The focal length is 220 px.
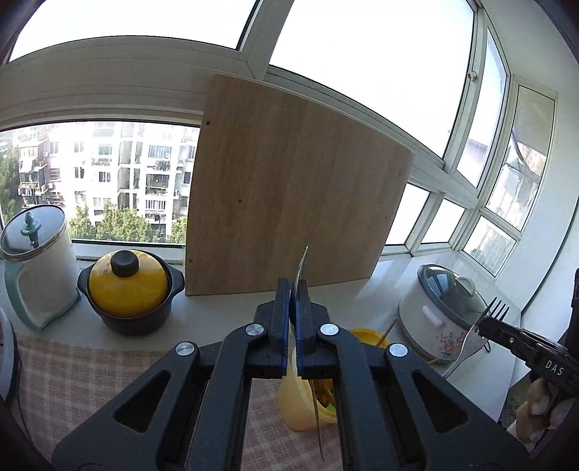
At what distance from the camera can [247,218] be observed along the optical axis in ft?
1.311

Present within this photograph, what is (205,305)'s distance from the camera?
1.331 feet

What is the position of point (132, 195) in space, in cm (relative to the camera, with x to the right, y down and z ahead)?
(-33.6, -7.2, 38.8)

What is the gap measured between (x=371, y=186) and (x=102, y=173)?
612mm

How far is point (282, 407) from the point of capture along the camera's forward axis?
0.249m

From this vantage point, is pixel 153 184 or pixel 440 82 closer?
pixel 153 184

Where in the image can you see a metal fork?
(474, 344)

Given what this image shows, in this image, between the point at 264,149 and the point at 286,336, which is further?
the point at 264,149

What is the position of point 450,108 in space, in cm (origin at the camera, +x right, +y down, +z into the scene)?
(69.2, -52.4, 67.2)

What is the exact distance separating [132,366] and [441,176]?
106.6 centimetres

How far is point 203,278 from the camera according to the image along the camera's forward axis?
1.339 ft

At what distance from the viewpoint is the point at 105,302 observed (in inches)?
9.10

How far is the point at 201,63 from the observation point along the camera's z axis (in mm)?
266

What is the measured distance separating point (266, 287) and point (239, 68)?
0.445 metres

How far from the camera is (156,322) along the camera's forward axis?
29.6 cm

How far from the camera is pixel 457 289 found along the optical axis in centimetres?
43.3

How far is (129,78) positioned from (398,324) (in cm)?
78.9

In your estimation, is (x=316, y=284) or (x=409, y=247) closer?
(x=316, y=284)
